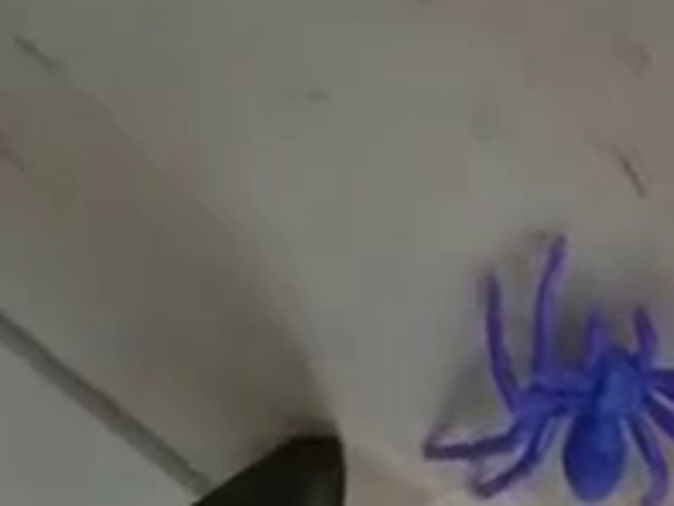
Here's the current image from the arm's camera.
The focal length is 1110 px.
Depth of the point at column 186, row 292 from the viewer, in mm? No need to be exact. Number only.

93

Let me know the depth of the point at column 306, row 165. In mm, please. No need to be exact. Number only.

88

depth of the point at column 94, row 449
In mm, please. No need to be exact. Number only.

102

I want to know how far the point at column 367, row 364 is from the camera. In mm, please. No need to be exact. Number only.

100

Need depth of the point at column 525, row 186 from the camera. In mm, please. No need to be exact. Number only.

91

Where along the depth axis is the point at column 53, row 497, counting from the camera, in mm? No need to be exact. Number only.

105

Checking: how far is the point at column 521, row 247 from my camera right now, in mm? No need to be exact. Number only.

94

